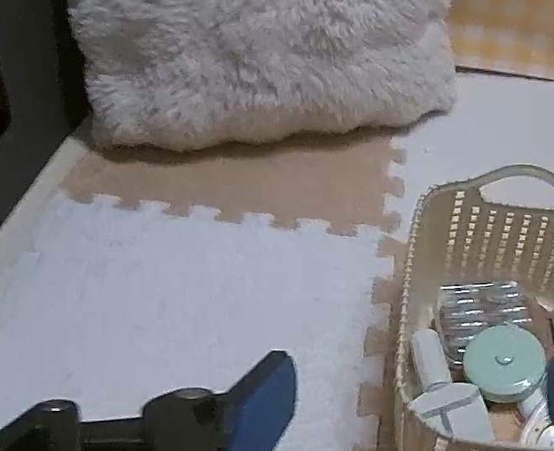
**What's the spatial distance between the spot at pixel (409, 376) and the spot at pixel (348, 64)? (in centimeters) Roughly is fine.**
28

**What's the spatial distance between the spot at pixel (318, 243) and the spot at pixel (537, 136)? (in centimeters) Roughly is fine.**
27

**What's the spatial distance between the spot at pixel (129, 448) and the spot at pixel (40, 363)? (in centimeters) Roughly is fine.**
35

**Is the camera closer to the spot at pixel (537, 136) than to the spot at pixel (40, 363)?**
No.

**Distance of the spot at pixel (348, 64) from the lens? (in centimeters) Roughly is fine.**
53

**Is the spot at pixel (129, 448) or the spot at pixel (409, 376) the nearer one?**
spot at pixel (129, 448)

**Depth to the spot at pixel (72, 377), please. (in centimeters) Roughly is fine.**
40

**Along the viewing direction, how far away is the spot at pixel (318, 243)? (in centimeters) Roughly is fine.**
49

